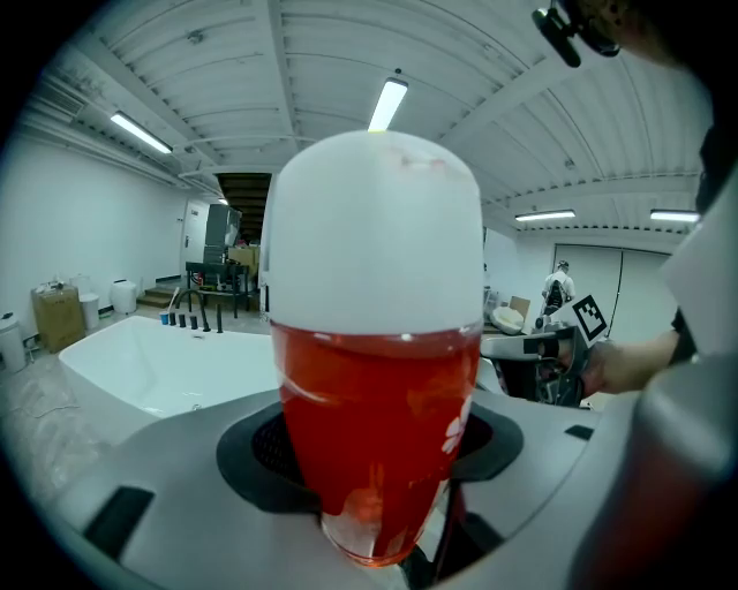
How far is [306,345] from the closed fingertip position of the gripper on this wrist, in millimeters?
65

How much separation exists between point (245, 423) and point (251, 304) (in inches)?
144.92

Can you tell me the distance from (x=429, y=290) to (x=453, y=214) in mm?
35

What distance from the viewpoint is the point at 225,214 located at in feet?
8.73

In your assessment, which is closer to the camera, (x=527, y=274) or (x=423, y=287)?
(x=423, y=287)

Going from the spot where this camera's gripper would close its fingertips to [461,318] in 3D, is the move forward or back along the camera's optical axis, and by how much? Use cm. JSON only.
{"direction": "back", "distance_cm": 4.5}

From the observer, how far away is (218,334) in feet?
2.90

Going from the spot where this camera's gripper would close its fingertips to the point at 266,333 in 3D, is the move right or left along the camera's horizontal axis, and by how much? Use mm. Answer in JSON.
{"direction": "left", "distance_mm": 1471}

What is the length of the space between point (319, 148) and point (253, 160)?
13.242ft

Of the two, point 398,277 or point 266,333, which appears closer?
point 398,277

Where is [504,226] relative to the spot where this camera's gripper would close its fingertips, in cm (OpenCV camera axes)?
(355.2, -189.6, 372.6)

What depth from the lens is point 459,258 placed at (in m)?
0.06

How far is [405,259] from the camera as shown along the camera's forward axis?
61 mm

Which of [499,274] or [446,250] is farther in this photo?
[499,274]

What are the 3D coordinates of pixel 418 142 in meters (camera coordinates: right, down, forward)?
(0.021, -0.069, 0.063)

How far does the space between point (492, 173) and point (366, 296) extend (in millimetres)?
3383

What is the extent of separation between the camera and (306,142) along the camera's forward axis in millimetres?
2090

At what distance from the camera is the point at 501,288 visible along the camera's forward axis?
446.8 cm

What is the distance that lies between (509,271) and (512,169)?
331.2 centimetres

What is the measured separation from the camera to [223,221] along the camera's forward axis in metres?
2.67

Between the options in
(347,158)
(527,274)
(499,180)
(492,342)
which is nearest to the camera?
(347,158)

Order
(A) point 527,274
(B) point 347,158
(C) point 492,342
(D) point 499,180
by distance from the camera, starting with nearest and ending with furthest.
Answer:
1. (B) point 347,158
2. (C) point 492,342
3. (D) point 499,180
4. (A) point 527,274

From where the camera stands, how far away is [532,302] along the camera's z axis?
11.683ft

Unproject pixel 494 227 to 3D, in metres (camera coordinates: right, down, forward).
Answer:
(3.150, -1.739, 3.787)

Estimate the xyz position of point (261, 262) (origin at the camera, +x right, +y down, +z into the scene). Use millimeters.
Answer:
(-2132, -635, 3010)

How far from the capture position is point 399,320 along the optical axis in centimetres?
6.2

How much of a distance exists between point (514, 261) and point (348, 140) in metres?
5.81
